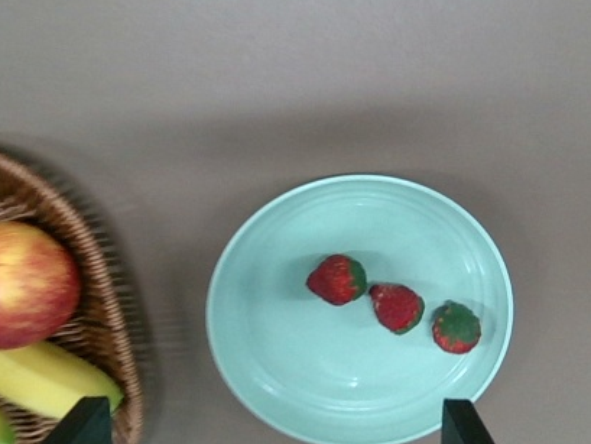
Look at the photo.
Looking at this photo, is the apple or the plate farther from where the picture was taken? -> The plate.
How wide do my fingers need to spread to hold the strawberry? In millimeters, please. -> About 32 millimetres.
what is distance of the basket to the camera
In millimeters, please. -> About 345 millimetres.
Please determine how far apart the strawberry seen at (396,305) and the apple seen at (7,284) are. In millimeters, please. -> About 226 millimetres.
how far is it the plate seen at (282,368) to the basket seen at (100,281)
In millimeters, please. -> About 138 millimetres.
